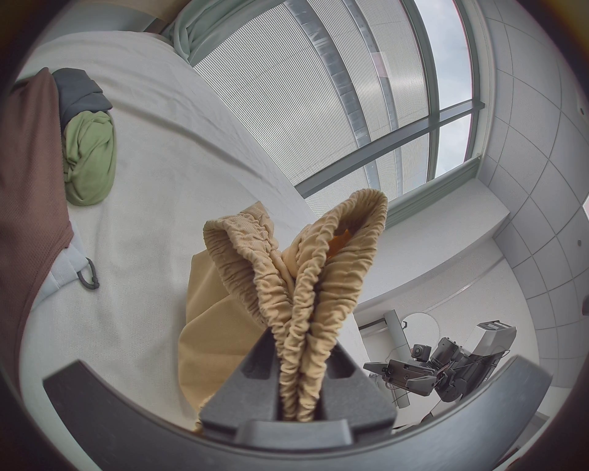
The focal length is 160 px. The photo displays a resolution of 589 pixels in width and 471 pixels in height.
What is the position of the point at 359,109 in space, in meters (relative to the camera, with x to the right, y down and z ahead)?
(0.519, -1.009, 1.000)

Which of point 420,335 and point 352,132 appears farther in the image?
point 420,335

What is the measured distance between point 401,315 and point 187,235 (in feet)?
9.20

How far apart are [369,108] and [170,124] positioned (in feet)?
4.60

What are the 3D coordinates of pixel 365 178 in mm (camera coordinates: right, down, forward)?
(730, -582, 1489)

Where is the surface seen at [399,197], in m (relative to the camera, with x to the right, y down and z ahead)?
(1.273, -0.459, 1.683)

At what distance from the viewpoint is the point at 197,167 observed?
1.027ft

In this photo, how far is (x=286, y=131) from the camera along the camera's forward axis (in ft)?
3.50

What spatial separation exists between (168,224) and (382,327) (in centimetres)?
266.7

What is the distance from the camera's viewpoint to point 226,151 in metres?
0.47

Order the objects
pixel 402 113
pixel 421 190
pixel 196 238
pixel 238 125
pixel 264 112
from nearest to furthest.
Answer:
pixel 196 238 < pixel 238 125 < pixel 264 112 < pixel 402 113 < pixel 421 190

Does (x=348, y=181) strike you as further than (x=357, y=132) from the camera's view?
Yes

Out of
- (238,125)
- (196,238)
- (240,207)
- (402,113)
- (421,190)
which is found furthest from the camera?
(421,190)

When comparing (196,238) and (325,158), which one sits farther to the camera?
(325,158)

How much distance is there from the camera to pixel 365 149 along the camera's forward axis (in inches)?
50.66

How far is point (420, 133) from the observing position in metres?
1.10

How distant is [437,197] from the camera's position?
1735mm

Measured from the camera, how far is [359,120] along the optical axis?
1083 millimetres

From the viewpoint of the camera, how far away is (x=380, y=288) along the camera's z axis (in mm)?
1789

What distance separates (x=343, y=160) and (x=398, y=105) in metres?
0.73

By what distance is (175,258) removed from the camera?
7.71 inches

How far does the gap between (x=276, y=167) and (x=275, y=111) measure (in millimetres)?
408

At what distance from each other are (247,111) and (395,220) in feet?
6.80
